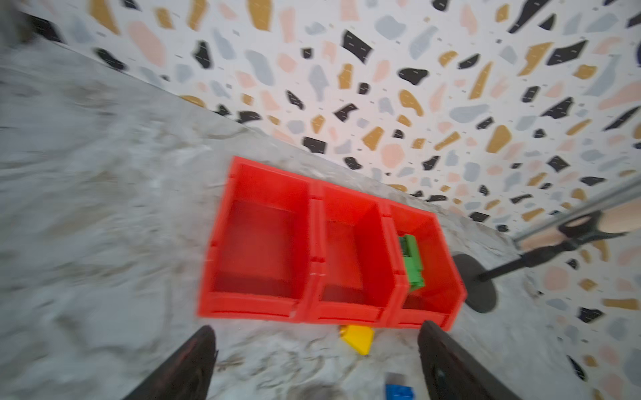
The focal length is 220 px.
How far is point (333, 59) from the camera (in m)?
0.378
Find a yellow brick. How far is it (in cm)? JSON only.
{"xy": [359, 339], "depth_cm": 30.3}
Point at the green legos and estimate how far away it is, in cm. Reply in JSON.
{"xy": [412, 263], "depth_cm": 36.6}
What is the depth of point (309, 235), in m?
0.283
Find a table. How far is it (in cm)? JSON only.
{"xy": [103, 207], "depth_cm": 28.0}
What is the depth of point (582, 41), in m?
0.333
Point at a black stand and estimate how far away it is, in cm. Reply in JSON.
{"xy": [480, 280], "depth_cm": 45.2}
